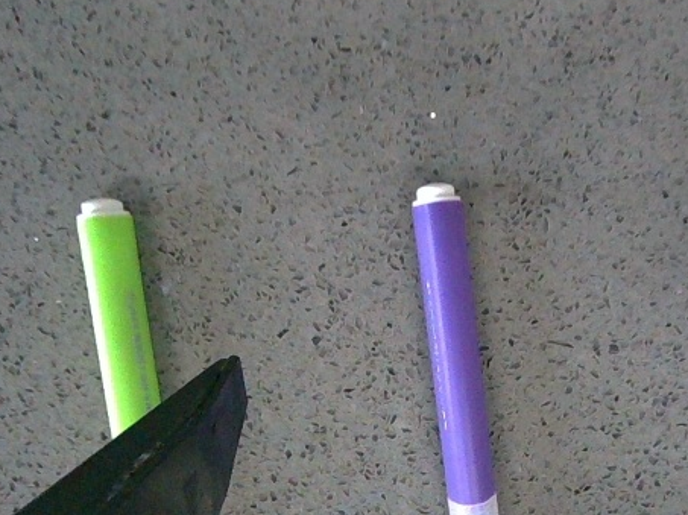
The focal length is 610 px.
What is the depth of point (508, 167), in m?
0.194
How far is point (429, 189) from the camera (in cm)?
18.4
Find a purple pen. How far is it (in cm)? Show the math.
Pixel: (438, 208)
Edge pixels: (435, 401), (484, 395)
Apparent size = √((484 - 435)² + (401 - 395)²) = 49 px
Real size ≈ 1.5 cm
Depth = focal length × real size / apparent size = 610 × 1.5 / 49 = 18.7 cm
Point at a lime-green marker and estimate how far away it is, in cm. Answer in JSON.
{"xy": [108, 233], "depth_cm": 17.9}
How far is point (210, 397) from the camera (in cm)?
8.6
